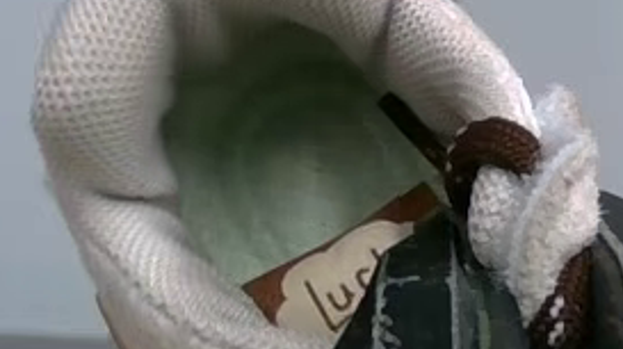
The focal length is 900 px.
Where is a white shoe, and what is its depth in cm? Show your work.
Pixel: (249, 14)
Opposite edges: (98, 298), (506, 60)
Span in pixels = √((506 - 98)² + (298 - 60)²) = 472 px
Physical span ≈ 5.2 cm
Depth = focal length · physical span / span in pixels = 900 · 5.2 / 472 = 9.9 cm
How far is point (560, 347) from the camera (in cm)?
7.7
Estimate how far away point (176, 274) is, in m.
0.095
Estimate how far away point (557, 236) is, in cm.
7.9
